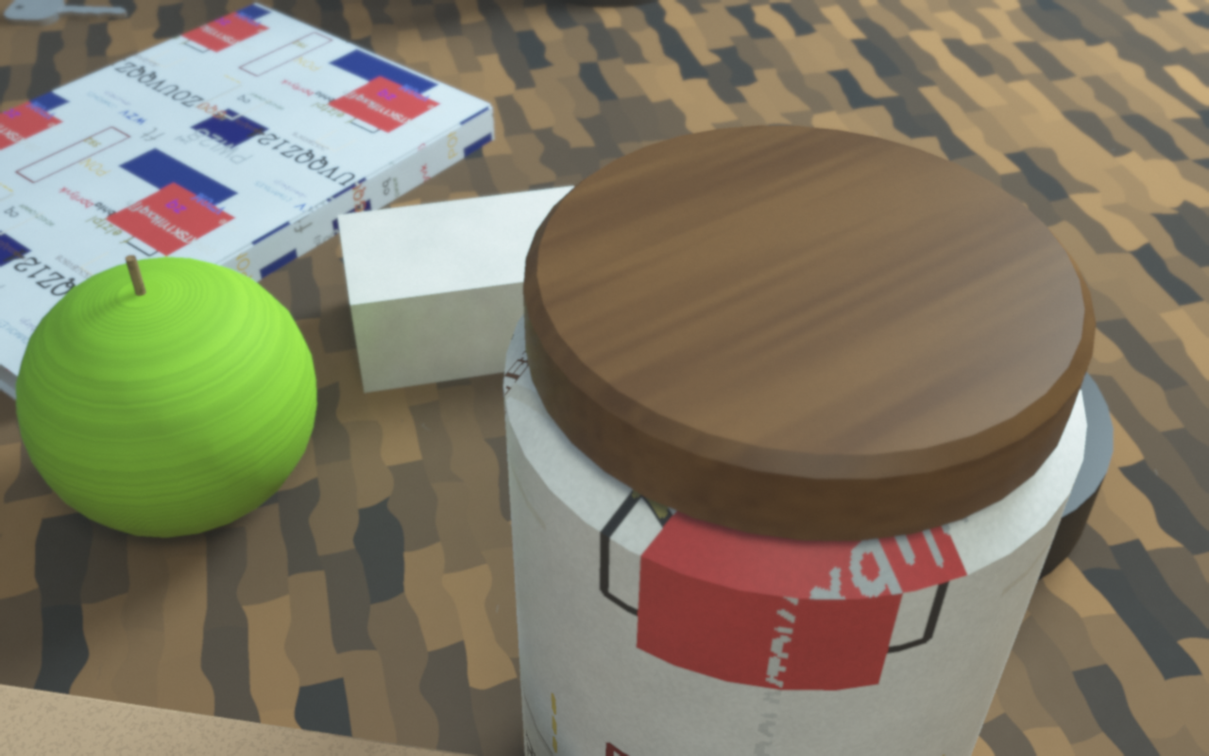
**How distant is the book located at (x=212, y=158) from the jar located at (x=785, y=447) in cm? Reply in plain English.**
My estimate is 33.6 cm.

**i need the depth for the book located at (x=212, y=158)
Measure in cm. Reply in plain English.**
Its depth is about 43.1 cm.

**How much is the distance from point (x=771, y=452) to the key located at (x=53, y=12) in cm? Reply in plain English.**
My estimate is 49.6 cm.

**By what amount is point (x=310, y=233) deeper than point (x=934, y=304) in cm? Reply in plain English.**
Depth difference is 24.6 cm.

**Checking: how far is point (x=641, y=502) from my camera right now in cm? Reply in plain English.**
Looks like 16.1 cm.

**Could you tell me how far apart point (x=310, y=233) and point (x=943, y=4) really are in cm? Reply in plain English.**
Approximately 31.4 cm.

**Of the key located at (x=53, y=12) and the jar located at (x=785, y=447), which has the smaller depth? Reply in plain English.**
The jar.

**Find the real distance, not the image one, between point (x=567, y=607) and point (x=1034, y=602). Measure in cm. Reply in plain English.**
My estimate is 17.2 cm.

